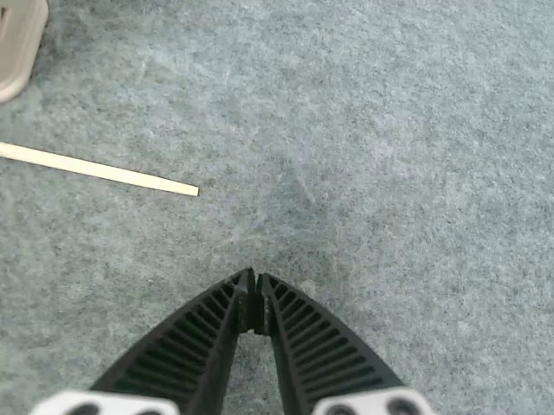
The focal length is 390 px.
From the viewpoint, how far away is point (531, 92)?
1.046 ft

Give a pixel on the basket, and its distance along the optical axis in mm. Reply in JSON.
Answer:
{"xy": [16, 43], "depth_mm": 173}

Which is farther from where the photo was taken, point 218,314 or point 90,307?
point 90,307

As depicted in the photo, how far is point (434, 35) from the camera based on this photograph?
11.70 inches

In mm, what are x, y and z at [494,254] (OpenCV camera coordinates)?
(130, 29, 243)

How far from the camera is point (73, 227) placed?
160mm

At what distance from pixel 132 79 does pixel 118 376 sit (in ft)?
0.51

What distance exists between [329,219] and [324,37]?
125mm

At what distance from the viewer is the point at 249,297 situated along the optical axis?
12.3cm

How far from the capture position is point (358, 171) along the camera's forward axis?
226 millimetres

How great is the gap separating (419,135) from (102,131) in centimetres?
18.7

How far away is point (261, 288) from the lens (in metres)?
0.12

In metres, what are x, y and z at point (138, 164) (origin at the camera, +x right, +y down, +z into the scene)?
(-0.067, -0.020, 0.178)

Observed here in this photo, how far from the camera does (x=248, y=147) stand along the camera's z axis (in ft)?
0.66

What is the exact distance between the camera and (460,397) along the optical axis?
0.20 metres

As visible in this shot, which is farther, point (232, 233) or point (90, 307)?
point (232, 233)

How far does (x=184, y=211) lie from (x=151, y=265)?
0.093 feet

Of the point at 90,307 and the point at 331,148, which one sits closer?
the point at 90,307
